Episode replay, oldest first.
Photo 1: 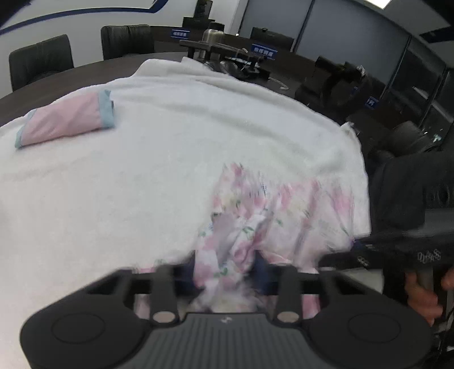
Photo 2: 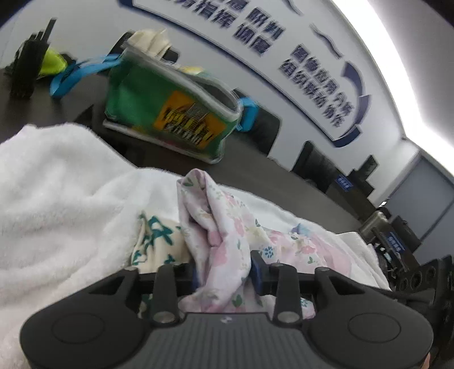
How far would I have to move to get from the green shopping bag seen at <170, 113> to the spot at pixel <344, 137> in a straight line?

3.342 m

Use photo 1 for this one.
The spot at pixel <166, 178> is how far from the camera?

0.235 m

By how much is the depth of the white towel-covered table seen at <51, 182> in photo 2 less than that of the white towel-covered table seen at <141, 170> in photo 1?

0.117 m

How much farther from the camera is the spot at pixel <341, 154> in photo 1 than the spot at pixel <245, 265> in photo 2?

0.299 m

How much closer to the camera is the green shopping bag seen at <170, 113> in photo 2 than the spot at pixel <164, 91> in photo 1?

0.072 m

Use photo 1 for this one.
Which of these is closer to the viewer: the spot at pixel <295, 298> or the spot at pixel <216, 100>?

The spot at pixel <295, 298>

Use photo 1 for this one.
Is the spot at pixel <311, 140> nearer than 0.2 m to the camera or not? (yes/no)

No

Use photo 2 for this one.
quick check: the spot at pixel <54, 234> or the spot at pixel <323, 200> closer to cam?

The spot at pixel <54, 234>

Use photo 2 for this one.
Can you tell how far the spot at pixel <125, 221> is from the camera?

0.159 m

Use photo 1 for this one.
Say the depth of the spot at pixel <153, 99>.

0.384 m

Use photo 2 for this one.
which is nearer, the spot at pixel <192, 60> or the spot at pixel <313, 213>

The spot at pixel <313, 213>

